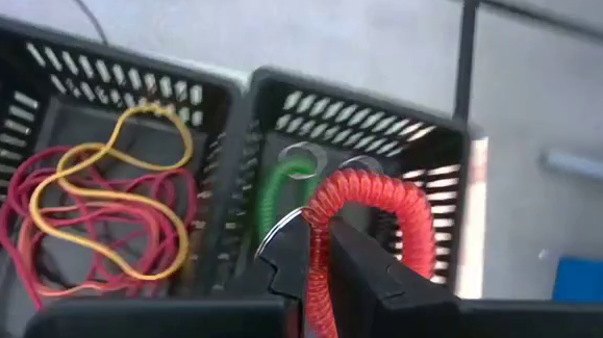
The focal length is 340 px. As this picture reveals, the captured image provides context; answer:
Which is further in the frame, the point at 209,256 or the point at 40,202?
the point at 40,202

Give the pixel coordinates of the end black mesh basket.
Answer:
[377,128]

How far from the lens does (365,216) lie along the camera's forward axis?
0.198 m

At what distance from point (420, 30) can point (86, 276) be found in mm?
1241

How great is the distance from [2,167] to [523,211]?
1.511 meters

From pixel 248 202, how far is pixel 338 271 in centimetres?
10.2

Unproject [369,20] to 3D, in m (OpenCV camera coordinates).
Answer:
(0.221, -0.488, 1.110)

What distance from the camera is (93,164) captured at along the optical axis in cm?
16.7

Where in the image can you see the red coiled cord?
(373,187)

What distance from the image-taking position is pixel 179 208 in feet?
0.576

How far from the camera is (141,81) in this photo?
14.8 cm

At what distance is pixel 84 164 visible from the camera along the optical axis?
0.524 feet

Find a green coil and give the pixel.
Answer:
[267, 199]

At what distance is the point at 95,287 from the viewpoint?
0.160 m

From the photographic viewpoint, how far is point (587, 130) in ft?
4.635

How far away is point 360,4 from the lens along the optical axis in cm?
111.2

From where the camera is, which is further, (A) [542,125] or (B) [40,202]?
(A) [542,125]

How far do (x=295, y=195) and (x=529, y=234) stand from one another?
140.9 cm

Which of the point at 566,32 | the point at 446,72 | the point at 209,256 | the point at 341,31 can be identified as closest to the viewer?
the point at 209,256

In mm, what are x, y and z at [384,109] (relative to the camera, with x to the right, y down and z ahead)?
(39, -28, 159)
